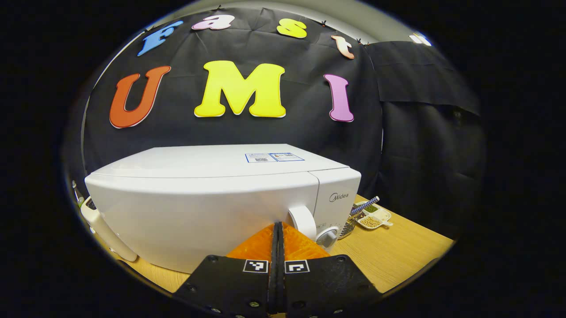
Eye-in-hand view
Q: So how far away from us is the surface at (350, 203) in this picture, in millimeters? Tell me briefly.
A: The distance from the camera to the surface at (350, 203) is 170 millimeters.
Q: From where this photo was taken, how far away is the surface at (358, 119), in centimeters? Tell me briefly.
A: The surface at (358, 119) has a depth from the camera of 66.7 centimeters.
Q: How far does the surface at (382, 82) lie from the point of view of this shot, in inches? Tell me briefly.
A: Measured from the camera, the surface at (382, 82) is 25.3 inches away.
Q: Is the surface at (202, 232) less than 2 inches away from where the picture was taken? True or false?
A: false
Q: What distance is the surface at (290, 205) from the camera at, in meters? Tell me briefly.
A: The surface at (290, 205) has a depth from the camera of 0.133 meters.
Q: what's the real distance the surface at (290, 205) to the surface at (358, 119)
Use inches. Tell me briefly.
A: Measured point to point, the surface at (290, 205) and the surface at (358, 119) are 29.3 inches apart.
